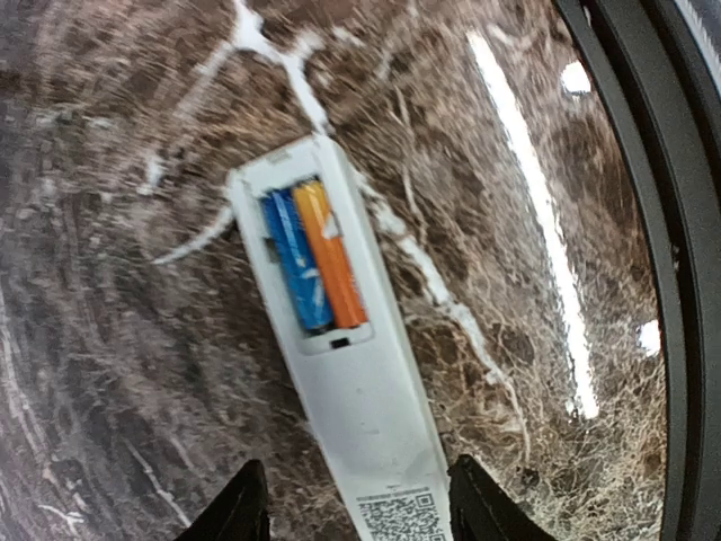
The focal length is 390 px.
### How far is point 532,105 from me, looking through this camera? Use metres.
0.110

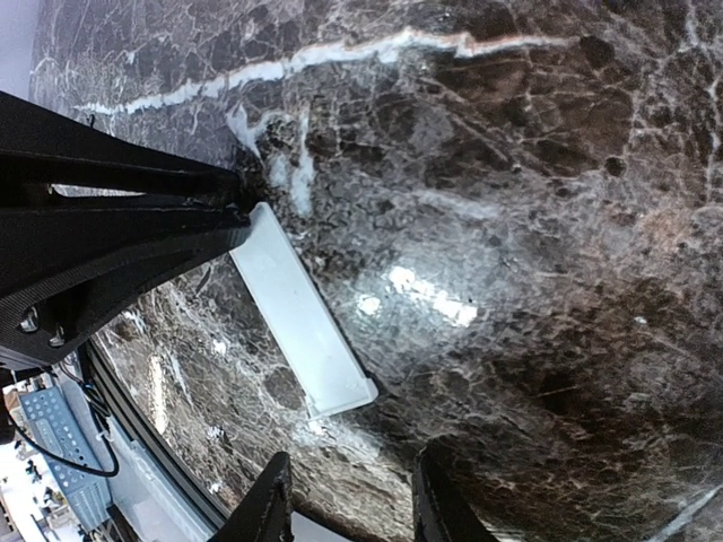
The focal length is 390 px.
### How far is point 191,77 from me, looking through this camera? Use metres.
0.115

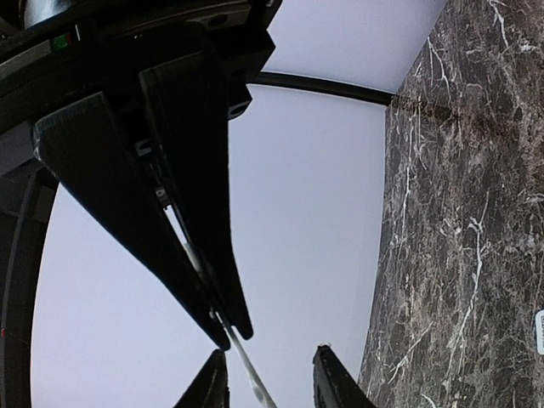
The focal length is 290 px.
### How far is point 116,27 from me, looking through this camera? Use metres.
0.055

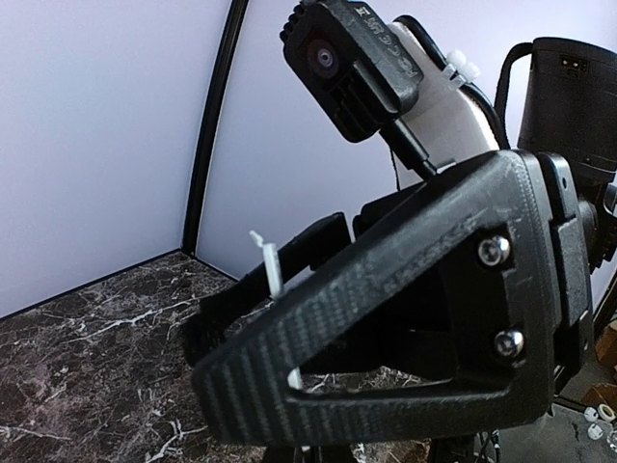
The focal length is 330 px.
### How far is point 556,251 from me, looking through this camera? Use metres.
0.065

